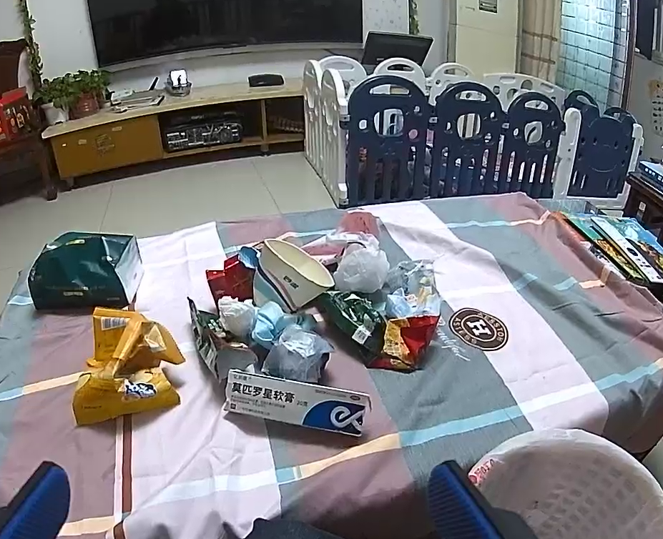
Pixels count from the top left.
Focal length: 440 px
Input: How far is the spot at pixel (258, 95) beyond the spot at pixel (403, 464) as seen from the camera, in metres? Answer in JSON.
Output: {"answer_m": 1.93}
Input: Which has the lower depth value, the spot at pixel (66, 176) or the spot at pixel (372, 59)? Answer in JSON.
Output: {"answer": "spot at pixel (66, 176)"}
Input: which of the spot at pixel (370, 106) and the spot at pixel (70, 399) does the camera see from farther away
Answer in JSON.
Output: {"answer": "spot at pixel (370, 106)"}
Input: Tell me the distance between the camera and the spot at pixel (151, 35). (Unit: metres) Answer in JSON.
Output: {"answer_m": 2.25}
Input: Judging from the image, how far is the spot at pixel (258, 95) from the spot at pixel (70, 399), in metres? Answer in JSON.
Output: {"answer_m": 2.21}
